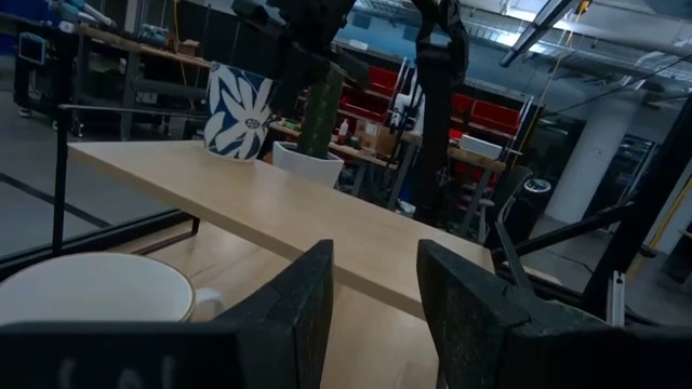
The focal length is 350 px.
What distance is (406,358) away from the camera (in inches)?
16.03

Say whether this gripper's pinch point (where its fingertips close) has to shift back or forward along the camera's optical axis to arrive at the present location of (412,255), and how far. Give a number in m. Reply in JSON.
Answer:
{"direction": "forward", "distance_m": 0.198}

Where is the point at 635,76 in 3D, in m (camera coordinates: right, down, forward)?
(3.256, -1.385, 3.933)

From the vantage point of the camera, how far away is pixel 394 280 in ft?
0.832

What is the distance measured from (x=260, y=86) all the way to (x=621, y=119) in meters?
4.965

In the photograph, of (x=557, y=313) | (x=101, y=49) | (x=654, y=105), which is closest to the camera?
(x=557, y=313)

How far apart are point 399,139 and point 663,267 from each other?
3.411m

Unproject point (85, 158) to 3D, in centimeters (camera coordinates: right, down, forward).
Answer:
(-23.6, -3.6, 31.2)

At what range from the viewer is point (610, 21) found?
351.3cm

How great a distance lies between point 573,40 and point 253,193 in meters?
4.948

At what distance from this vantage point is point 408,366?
39.4cm

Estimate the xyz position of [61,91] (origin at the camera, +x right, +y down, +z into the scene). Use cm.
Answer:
(-266.3, -98.9, 320.9)

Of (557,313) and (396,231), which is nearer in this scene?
(557,313)

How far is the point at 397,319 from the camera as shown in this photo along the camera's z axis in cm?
48.0

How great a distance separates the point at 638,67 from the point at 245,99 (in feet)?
16.516

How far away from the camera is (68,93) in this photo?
3.247 m

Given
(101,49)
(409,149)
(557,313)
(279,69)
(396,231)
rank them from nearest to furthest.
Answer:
(557,313)
(396,231)
(279,69)
(409,149)
(101,49)

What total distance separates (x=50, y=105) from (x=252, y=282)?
13.015ft

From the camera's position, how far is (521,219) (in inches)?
70.68

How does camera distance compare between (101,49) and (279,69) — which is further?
(101,49)

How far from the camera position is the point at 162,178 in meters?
0.306

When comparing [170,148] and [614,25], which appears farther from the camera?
[614,25]

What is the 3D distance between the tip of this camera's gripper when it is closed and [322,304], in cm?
3.1

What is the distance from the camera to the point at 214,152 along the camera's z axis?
0.414 m

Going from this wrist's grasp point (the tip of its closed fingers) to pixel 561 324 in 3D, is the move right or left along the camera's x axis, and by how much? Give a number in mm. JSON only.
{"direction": "right", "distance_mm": 26}

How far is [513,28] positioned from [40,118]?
5.185 m

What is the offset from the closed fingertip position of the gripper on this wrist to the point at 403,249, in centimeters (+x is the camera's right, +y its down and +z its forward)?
(4.0, 2.7, 20.6)
